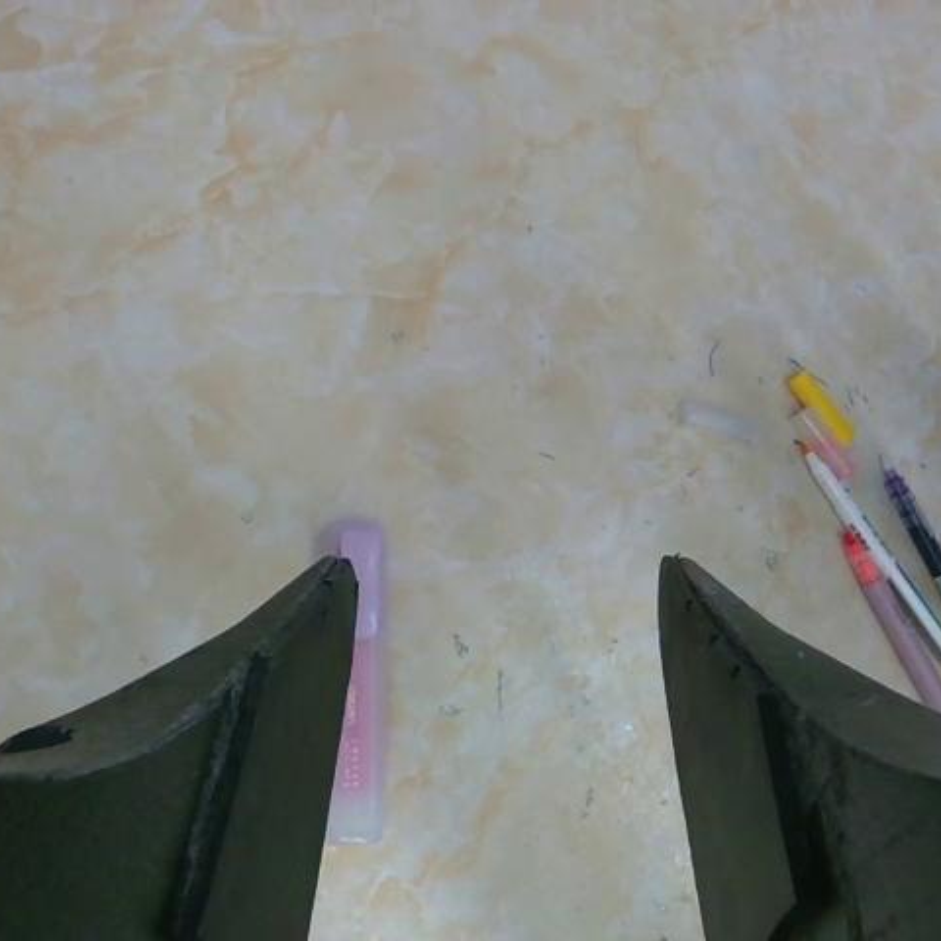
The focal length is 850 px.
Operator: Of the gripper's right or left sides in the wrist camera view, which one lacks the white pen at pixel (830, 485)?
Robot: Left.
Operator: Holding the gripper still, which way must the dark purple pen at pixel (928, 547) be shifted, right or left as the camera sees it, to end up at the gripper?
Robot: Left.
